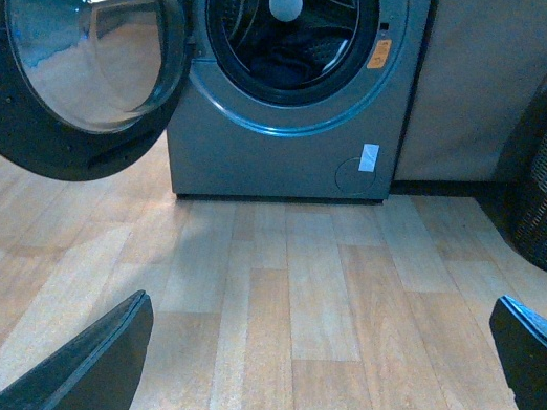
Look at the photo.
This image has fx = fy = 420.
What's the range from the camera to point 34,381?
Maybe 7.1 centimetres.

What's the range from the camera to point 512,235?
Maybe 110.6 centimetres.

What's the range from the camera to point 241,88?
Maybe 103.4 centimetres.

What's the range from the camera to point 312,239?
Maybe 106.7 centimetres.

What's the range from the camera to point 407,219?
Maybe 116.5 centimetres.

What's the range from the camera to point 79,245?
Maybe 100.9 centimetres.

